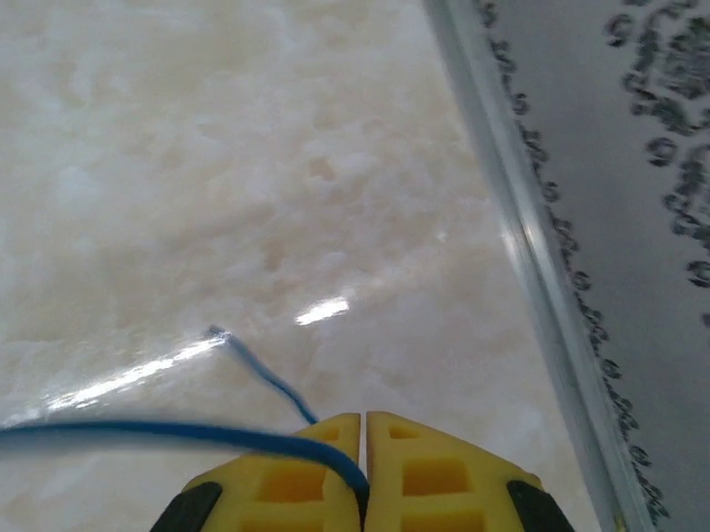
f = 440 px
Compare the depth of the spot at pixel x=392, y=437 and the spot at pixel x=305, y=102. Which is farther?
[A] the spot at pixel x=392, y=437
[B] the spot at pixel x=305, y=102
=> B
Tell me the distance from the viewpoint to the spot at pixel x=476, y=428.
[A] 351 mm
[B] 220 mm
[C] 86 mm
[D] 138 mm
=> B
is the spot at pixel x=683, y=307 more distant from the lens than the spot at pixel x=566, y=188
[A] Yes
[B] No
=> B
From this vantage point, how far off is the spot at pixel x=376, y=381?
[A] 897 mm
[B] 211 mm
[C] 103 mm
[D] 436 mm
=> B
